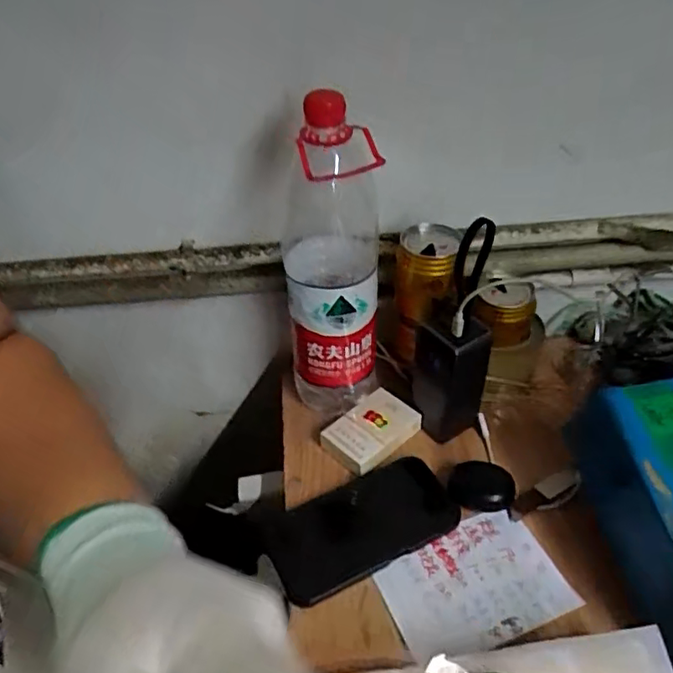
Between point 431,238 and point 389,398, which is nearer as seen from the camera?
point 431,238

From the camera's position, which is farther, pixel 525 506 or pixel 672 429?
pixel 525 506

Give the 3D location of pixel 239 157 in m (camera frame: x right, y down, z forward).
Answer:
(-0.097, -0.180, 0.607)

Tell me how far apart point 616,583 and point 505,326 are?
26.1 cm

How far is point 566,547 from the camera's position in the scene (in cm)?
52.1

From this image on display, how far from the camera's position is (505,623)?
470 millimetres

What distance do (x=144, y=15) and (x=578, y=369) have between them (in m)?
0.59

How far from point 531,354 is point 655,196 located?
0.905 ft

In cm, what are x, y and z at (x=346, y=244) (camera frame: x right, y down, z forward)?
(0.9, -8.9, 58.3)

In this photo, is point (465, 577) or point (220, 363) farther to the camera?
point (220, 363)

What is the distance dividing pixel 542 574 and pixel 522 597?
3.1 cm

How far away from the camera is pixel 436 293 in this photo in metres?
0.57

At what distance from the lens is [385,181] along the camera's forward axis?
2.332 feet

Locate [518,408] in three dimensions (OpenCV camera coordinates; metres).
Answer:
(0.199, 0.079, 0.658)

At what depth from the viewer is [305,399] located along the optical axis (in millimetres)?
639

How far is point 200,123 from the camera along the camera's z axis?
0.62 metres

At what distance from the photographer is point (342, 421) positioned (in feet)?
2.00

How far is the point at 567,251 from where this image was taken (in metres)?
0.66

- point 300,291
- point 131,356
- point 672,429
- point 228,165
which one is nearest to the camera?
point 672,429

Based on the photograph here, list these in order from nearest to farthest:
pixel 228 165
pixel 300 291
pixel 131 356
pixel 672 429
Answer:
pixel 672 429 < pixel 300 291 < pixel 228 165 < pixel 131 356

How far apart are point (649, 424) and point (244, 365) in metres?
0.46

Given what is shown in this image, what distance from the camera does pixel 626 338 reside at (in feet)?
2.24

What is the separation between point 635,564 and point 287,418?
0.35m
